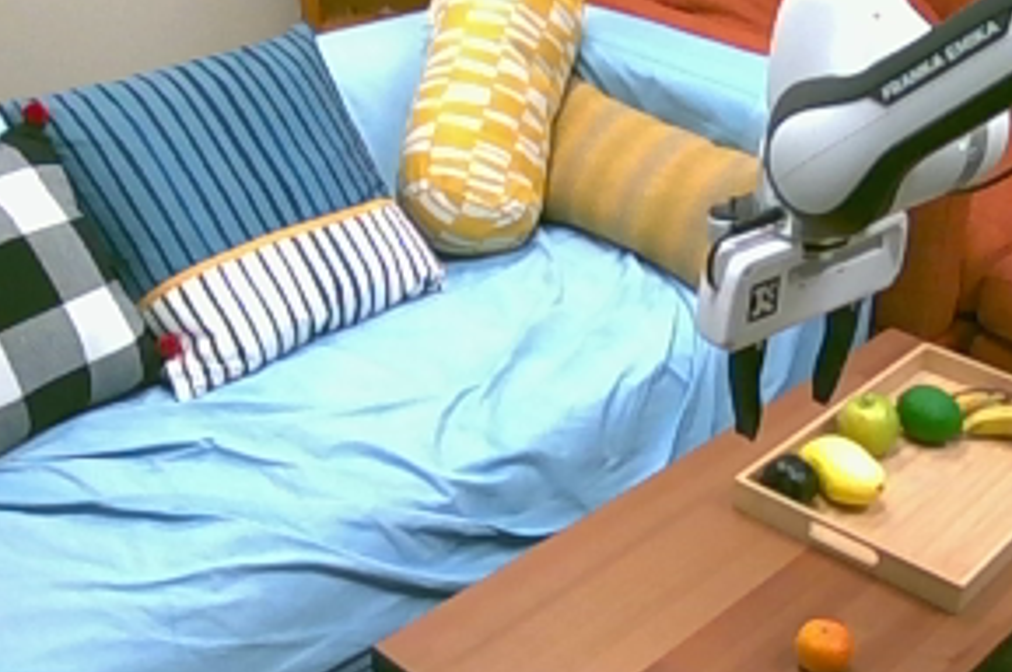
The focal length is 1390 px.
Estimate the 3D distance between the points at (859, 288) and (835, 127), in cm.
27.0
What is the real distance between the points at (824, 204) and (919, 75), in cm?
10.1
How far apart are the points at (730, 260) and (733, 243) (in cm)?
1.3
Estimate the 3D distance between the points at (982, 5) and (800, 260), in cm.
29.6
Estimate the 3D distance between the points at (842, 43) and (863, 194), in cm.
14.2
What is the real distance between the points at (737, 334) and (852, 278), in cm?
12.6
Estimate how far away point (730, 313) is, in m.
1.007
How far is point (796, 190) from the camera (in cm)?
87.3
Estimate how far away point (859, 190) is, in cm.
85.2
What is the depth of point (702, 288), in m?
1.018
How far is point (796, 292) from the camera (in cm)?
104.9
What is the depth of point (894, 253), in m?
1.109
